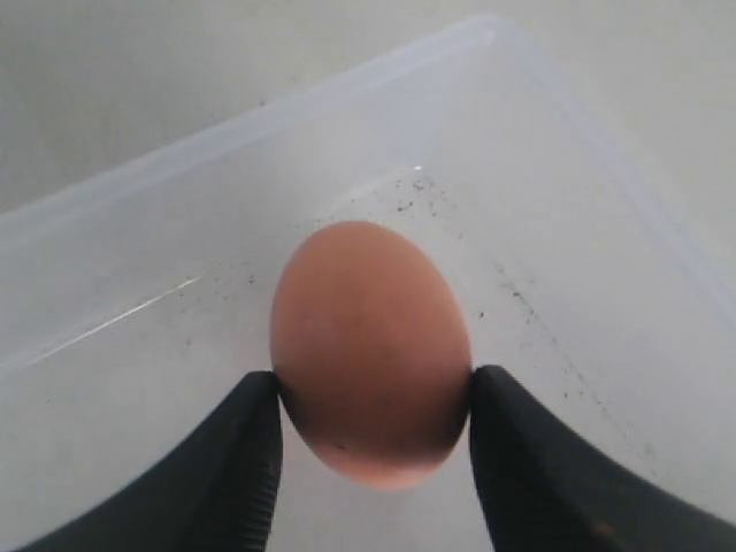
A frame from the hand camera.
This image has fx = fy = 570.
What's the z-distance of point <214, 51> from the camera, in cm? About 18.8 centimeters.
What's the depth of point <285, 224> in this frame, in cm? About 17.3 centimeters.
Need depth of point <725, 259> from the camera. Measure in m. About 0.206 meters.
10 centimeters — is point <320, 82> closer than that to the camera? Nope.
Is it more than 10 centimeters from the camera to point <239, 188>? Yep.
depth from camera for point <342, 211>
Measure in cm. About 17.9 centimeters.
